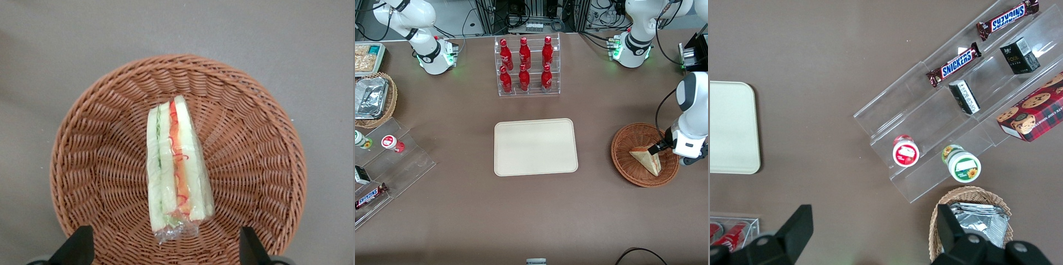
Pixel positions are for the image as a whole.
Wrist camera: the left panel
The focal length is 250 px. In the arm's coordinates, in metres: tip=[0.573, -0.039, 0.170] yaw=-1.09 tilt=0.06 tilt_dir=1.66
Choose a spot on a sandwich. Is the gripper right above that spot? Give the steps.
Sandwich: at (174, 170)
Going straight down, the gripper lands at: (175, 204)
Gap right in the picture ≈ -0.002 m
Gap up in the picture ≈ 0.025 m
Picture right, in the arm's axes = (cos(yaw), sin(yaw)) = (cos(-1.09), sin(-1.09)) = (0.462, -0.887)
Picture up, in the arm's axes = (-sin(yaw), cos(yaw)) = (0.887, 0.462)
Move = gap right * picture right + gap up * picture up = -0.002 * (0.462, -0.887) + 0.025 * (0.887, 0.462) = (0.021, 0.013) m
Goal = tip + move = (0.573, -0.039) + (0.021, 0.013) = (0.594, -0.026) m
Distance to move = sqrt(0.021^2 + 0.013^2) = 0.025 m
Lined up (within 0.02 m)? 0.025 >= 0.02, so no
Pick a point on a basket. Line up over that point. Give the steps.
Basket: at (249, 121)
Going straight down, the gripper lands at: (175, 204)
Gap right in the picture ≈ 0.081 m
Gap up in the picture ≈ 0.066 m
Picture right, in the arm's axes = (cos(yaw), sin(yaw)) = (cos(-1.09), sin(-1.09)) = (0.462, -0.887)
Picture up, in the arm's axes = (-sin(yaw), cos(yaw)) = (0.887, 0.462)
Move = gap right * picture right + gap up * picture up = 0.081 * (0.462, -0.887) + 0.066 * (0.887, 0.462) = (0.096, -0.041) m
Goal = tip + move = (0.573, -0.039) + (0.096, -0.041) = (0.669, -0.080) m
Distance to move = sqrt(0.096^2 + (-0.041)^2) = 0.104 m
Lined up already (within 0.02 m)? 0.104 >= 0.02, so no
